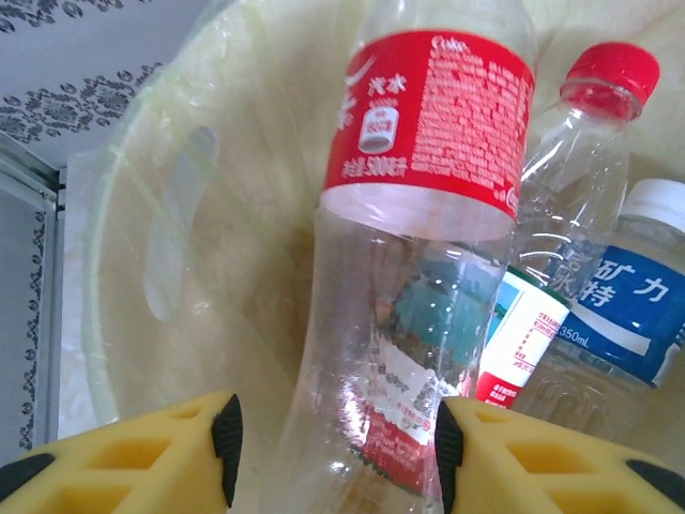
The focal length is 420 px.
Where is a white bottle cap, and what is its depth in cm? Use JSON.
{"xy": [655, 198], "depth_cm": 18.9}
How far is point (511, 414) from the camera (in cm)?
7.9
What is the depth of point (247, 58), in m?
0.18
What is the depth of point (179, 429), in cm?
7.2
